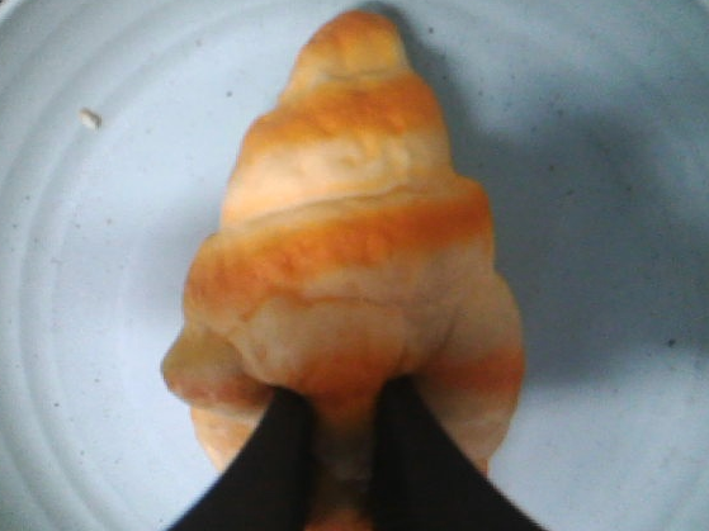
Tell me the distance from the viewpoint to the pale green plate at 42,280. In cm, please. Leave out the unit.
15.1
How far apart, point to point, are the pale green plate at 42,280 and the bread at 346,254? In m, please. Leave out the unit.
0.085
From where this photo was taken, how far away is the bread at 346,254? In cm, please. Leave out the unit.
11.0
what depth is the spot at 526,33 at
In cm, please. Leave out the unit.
13.1
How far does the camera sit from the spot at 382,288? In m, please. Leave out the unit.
0.111
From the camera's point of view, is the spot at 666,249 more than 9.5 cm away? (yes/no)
Yes.
